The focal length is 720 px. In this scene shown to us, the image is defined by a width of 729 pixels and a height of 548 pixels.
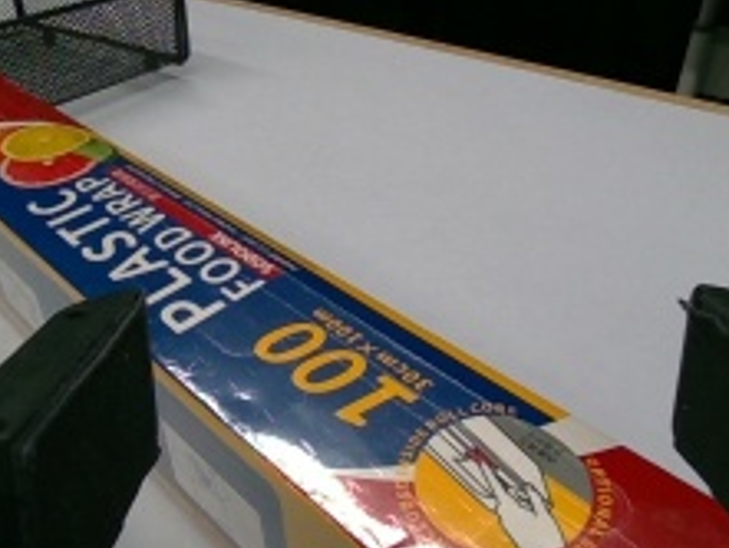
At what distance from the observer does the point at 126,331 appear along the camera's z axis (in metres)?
0.09

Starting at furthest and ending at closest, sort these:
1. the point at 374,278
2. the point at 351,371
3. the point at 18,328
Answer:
the point at 374,278, the point at 18,328, the point at 351,371

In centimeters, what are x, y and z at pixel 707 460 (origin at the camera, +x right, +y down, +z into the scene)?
(4.3, 2.4, 9.1)

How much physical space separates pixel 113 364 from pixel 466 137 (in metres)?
0.34

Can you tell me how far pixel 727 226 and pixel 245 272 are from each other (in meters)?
0.24

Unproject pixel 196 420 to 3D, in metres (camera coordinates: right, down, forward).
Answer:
(-0.035, 0.031, 0.149)

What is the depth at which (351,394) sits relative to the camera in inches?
5.83

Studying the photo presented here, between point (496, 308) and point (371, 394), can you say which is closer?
point (371, 394)

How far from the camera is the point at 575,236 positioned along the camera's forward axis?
31.3cm

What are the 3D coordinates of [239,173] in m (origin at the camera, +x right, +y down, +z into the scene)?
(-0.062, -0.050, 0.354)

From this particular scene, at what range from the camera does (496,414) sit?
14.3cm

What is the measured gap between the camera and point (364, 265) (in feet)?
0.95

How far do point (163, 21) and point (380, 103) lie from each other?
144 millimetres

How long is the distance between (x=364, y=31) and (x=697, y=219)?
0.32 metres

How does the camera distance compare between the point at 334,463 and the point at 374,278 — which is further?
the point at 374,278

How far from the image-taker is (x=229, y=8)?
604 millimetres

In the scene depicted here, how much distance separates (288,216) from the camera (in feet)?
1.05

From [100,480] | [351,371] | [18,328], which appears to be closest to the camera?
[100,480]

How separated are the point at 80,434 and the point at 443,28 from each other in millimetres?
1829

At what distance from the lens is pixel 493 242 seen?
0.31m

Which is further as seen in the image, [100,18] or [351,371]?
[100,18]

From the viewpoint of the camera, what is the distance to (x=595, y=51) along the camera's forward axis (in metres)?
1.82

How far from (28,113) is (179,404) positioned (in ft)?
0.58
